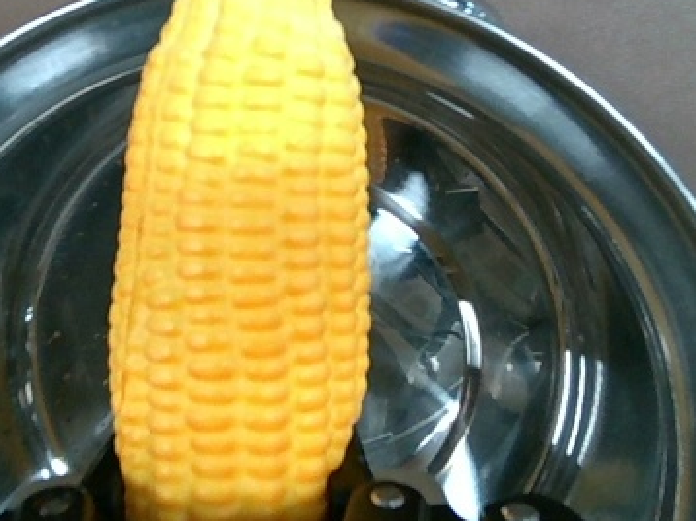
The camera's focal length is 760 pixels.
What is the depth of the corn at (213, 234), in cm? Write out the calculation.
Physical size ~ 4.1 cm
Edge pixels: (119, 234), (366, 234)
Size in the image = 366 - 119 = 247 px
Distance = focal length * physical size / size in the image = 760 * 4.1 / 247 = 12.6 cm
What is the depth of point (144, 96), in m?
0.126
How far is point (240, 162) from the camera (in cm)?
11.9
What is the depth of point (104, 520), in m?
0.116
